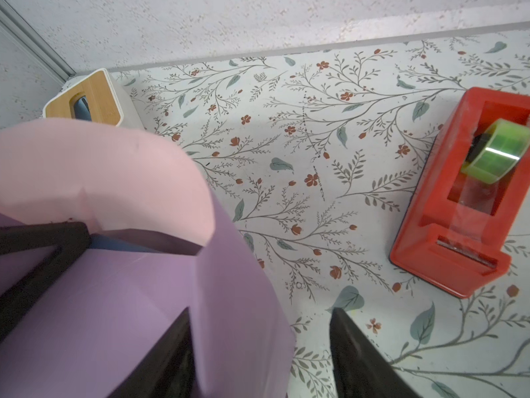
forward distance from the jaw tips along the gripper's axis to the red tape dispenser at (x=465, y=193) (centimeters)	8.4
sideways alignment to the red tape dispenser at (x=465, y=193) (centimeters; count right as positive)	14.6
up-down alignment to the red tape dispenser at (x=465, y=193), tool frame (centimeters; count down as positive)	-1.6
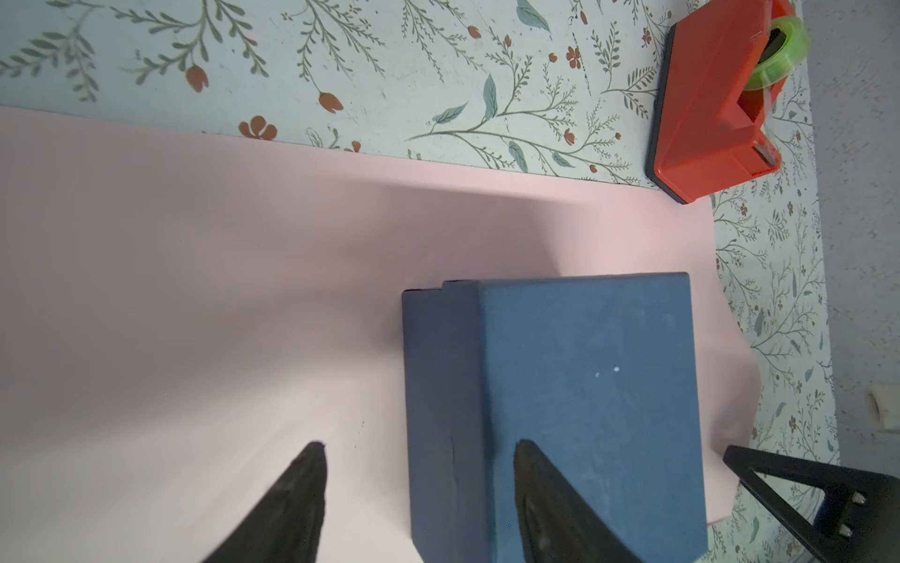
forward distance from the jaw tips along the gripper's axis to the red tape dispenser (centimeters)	20.7
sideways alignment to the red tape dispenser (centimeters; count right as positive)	22.0
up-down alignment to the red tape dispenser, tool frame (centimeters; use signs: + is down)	-8.9
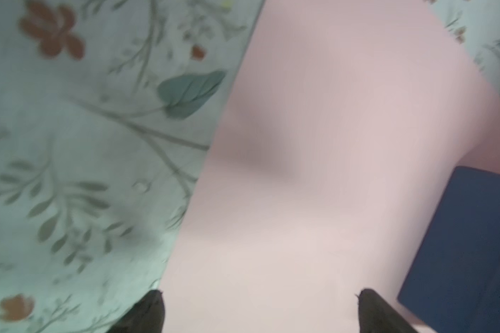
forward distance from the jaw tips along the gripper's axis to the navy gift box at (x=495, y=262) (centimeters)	5.8
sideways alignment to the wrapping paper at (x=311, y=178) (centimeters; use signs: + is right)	2.6
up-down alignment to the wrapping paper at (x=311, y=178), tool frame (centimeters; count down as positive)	-1.8
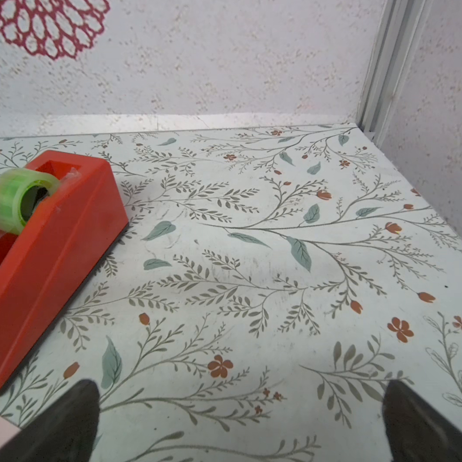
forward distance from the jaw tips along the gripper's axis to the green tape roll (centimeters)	10.9
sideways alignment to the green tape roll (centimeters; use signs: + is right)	-14.1
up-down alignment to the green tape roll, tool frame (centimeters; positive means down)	-2.4
